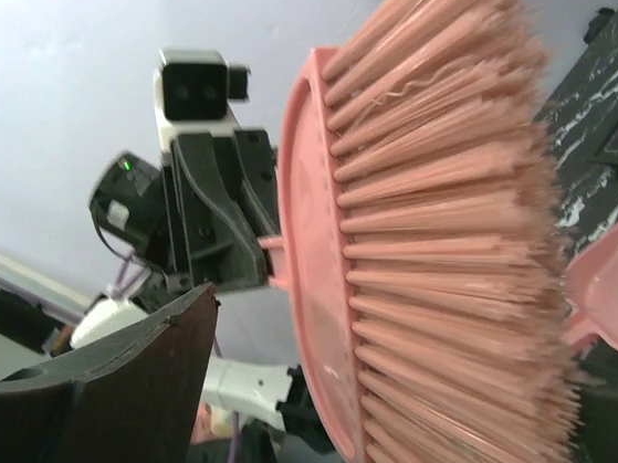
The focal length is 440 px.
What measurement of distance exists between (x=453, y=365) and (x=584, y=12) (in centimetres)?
82.4

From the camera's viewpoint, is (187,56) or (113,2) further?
(113,2)

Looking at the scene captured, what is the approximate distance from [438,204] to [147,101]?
29.57 inches

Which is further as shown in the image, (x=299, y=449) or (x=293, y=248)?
(x=299, y=449)

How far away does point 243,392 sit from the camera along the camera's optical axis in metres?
0.526

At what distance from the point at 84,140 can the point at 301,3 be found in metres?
0.431

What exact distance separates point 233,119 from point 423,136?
0.829 feet

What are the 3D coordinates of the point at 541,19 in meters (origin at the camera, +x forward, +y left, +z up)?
(0.682, -0.373, 0.341)

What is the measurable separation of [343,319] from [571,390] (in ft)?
0.178

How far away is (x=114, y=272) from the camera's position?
2.739 ft

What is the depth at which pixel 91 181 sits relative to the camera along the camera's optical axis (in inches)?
30.80

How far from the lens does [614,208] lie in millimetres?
429

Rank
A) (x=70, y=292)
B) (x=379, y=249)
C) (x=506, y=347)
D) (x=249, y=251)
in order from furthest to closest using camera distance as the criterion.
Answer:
1. (x=70, y=292)
2. (x=249, y=251)
3. (x=379, y=249)
4. (x=506, y=347)

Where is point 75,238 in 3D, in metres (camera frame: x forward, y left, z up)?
(0.815, 0.433, -0.013)

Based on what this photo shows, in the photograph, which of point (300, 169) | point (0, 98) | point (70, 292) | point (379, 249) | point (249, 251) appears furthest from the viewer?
point (70, 292)

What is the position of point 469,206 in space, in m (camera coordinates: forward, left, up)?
(0.067, -0.025, 0.004)

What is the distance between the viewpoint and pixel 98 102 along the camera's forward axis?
2.410 ft

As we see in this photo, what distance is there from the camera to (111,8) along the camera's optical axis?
2.252 ft

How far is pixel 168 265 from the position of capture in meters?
0.366

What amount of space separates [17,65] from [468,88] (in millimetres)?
860

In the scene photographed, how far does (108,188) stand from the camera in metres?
0.326

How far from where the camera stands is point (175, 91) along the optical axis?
0.275 metres
